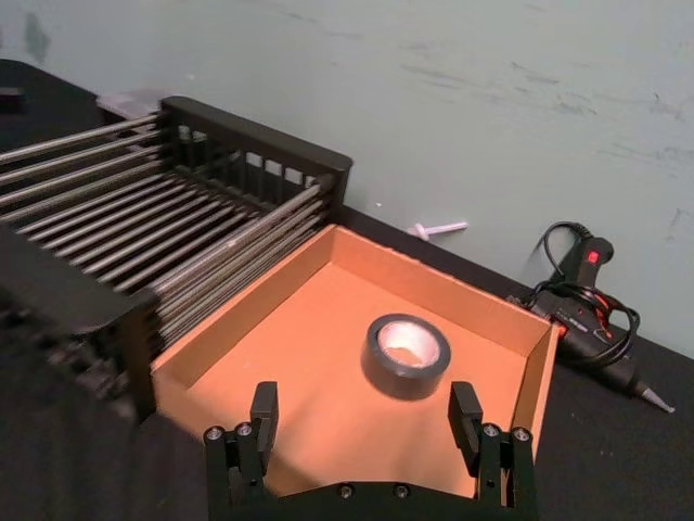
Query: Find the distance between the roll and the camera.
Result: Around 0.274 metres.
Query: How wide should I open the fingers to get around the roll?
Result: Around 0.055 metres.
